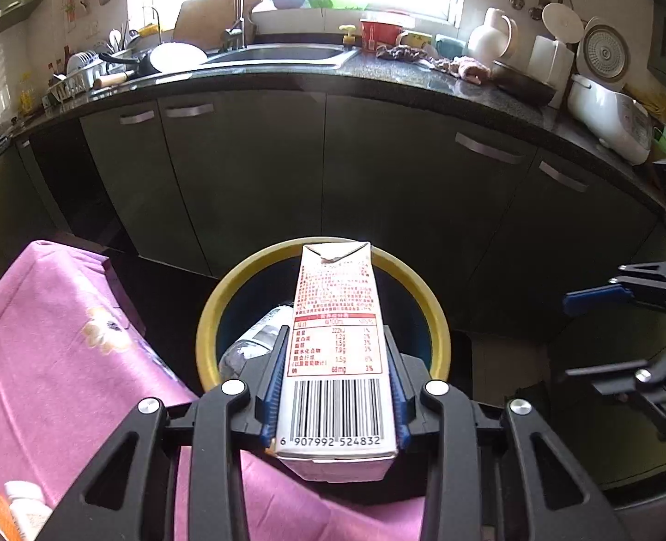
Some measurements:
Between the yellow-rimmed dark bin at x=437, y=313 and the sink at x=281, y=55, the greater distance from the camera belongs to the sink.
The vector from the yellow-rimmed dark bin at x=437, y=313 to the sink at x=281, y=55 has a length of 86.3 cm.
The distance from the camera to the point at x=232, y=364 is 21.5 cm.
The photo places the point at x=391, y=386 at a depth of 8.7 cm.
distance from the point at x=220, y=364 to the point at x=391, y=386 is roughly 18.4 cm
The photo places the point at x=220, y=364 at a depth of 22.2 cm.
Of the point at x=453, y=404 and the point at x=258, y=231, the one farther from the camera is the point at x=258, y=231.
